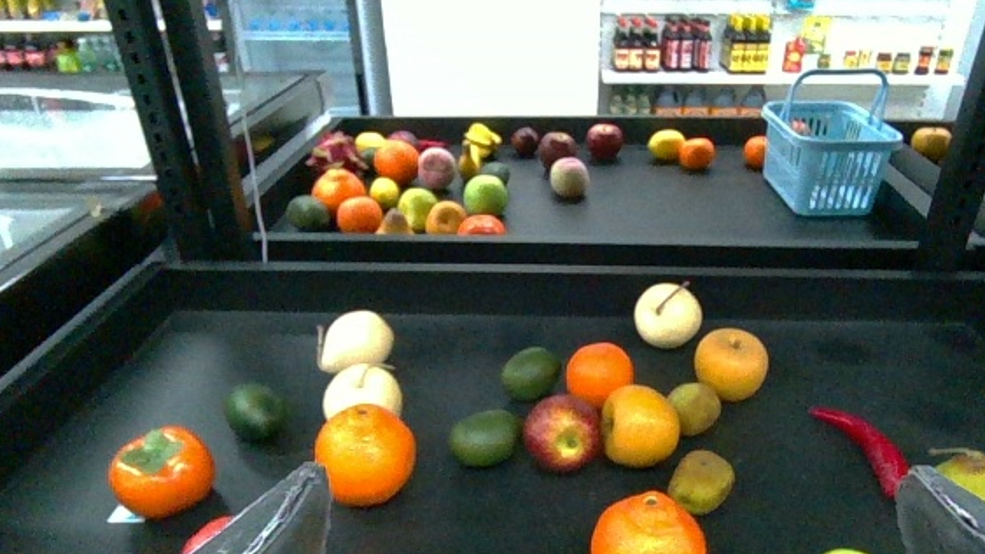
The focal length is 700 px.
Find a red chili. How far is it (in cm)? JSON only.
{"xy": [891, 467], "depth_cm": 68.7}
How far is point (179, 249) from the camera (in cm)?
100.9
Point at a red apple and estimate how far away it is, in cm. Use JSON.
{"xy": [564, 423], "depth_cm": 69.6}
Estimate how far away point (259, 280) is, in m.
0.987
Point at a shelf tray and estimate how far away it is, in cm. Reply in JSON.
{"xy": [945, 360], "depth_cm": 88.4}
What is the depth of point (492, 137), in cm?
157.9
